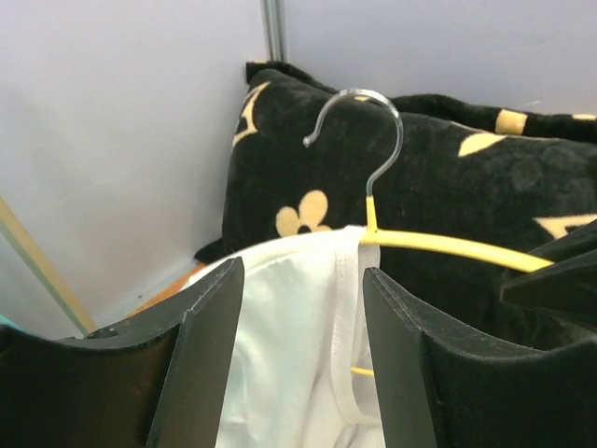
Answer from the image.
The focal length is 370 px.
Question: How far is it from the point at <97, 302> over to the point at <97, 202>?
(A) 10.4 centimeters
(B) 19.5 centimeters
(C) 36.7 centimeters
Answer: (B)

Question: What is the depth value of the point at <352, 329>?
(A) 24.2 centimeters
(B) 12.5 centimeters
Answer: (A)

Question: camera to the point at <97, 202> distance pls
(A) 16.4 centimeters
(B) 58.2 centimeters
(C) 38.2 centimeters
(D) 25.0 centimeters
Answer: (B)

